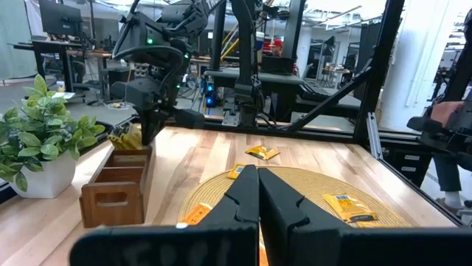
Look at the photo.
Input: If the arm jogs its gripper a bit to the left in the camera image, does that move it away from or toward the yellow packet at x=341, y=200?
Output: away from
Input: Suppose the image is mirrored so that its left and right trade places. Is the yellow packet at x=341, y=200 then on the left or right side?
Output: left
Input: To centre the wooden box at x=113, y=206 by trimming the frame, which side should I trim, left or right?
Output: right
